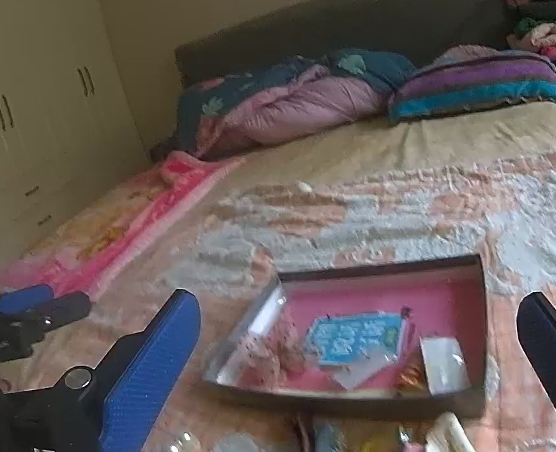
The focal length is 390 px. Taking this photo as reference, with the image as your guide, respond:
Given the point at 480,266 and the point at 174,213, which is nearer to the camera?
the point at 480,266

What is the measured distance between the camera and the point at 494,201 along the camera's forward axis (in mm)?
622

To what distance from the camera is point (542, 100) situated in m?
1.015

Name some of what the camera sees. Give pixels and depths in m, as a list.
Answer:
- striped pillow (480, 81): 1.093 m
- dark headboard (349, 25): 1.968 m

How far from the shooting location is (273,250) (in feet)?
2.404

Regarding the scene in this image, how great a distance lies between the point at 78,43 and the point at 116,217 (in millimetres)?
2072

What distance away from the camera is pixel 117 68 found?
289.4 cm

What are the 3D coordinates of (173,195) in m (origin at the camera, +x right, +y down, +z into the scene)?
(-0.335, -0.089, 1.221)

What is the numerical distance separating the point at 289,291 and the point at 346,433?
27.4 cm

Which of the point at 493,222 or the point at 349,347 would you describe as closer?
the point at 349,347

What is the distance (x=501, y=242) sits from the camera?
1.676 ft

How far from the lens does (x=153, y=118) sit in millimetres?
2983

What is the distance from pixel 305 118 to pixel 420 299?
112.7 centimetres

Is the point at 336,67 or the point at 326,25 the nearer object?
the point at 336,67

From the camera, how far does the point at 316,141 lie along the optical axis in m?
1.439

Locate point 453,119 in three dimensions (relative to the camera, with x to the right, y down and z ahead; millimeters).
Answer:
(563, -343, 1148)

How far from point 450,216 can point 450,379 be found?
0.379 m

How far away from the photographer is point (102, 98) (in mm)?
2774
